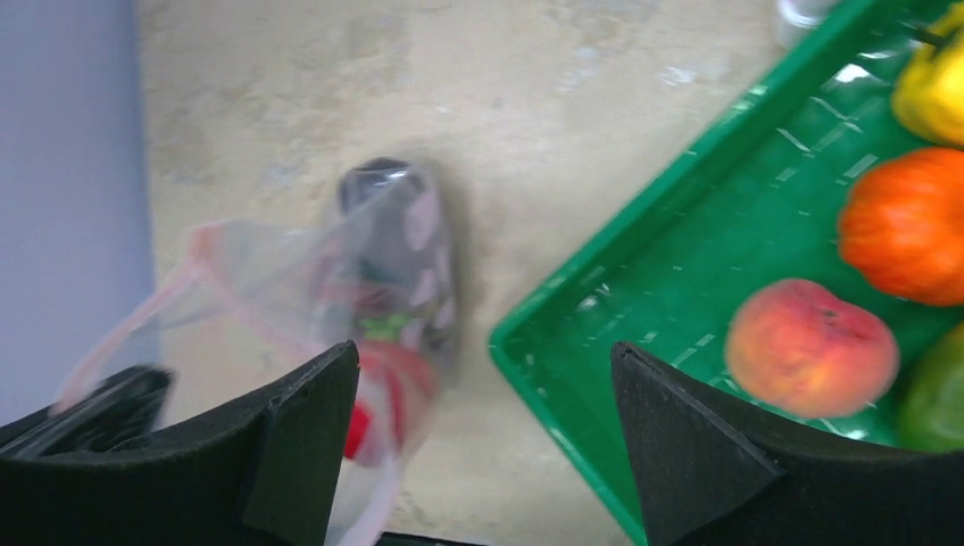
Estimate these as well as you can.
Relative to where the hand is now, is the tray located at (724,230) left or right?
right
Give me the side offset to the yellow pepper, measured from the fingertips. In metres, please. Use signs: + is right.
0.222
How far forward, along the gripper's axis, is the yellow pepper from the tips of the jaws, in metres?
0.153
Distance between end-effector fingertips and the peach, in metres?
0.197
